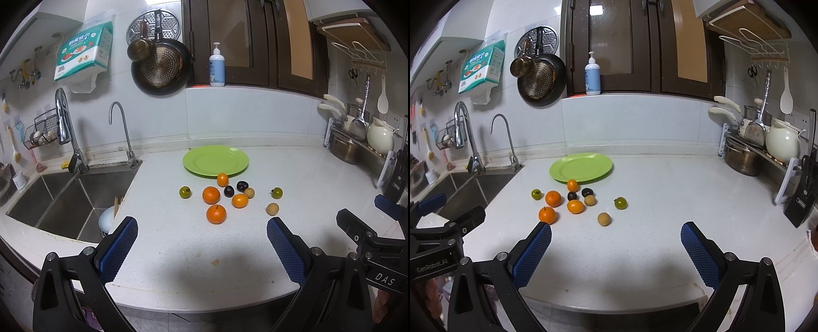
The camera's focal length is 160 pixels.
Input: I'm checking: the orange mandarin at x=547, y=215 further than 61 centimetres from the camera? Return a boolean.
Output: False
Input: Ranking the pot at x=741, y=161 and the tan longan at x=603, y=219 by distance from the camera, which comes out farther?
Output: The pot
Input: What depth does the camera see point x=495, y=138 at?
Output: Approximately 60.0 centimetres
